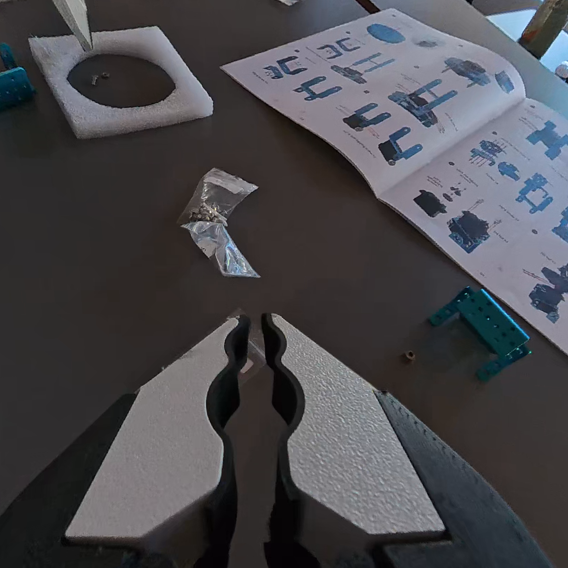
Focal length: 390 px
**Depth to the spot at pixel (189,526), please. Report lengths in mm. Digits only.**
60

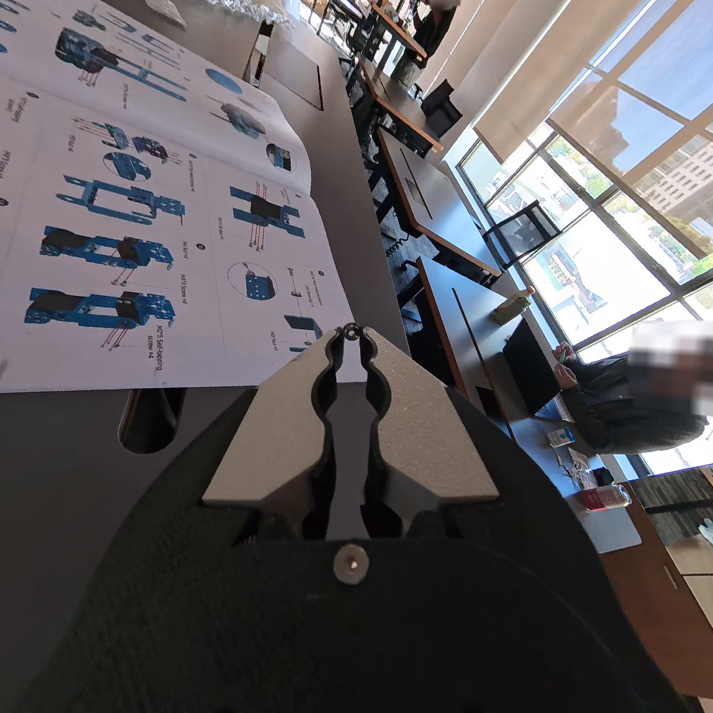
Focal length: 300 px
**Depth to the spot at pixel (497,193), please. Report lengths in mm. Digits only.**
4002

